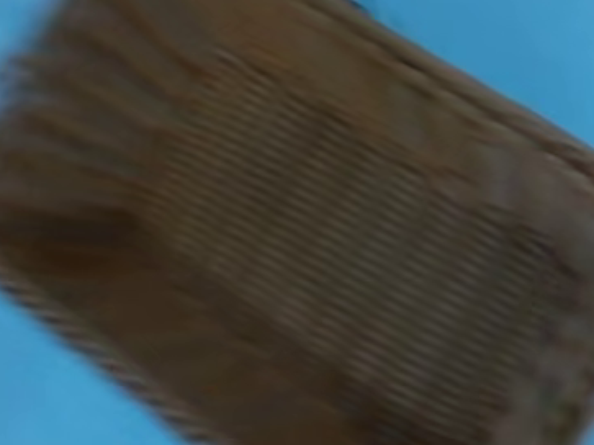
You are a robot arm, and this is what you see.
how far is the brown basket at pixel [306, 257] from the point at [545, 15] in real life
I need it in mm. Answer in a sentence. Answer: The distance is about 175 mm.
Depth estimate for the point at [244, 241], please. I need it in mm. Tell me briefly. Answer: 543 mm.
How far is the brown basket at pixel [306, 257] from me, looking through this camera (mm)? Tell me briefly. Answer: Maybe 533 mm.
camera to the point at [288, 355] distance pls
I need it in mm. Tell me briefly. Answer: Around 525 mm.
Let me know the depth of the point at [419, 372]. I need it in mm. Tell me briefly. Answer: 509 mm from the camera.
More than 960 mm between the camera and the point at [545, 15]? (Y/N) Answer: N
